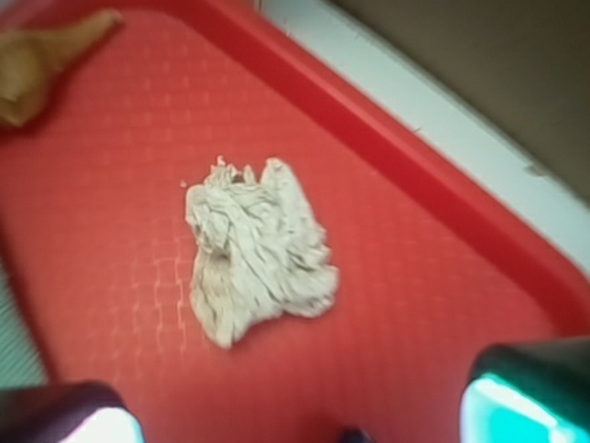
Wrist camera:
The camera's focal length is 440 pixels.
Given the spot at pixel <163, 59> and the spot at pixel <131, 336>, return the one farther from the camera.
Answer:
spot at pixel <163, 59>
How far away does the paper @ <253, 252> sit from the point where this was shot? Give it in centimeters. Digits only.
Answer:
13.9
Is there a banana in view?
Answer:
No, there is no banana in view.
depth of the spot at pixel <367, 228>
Give it in centimeters. Digits only.
Answer:
18.1
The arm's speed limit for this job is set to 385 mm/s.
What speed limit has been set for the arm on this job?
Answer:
385 mm/s
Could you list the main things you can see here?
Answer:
Tray, crumpled off-white item, tan bulb-shaped object, gripper fingertips
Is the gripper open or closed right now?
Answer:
The gripper is open, with its two fingertips apart.
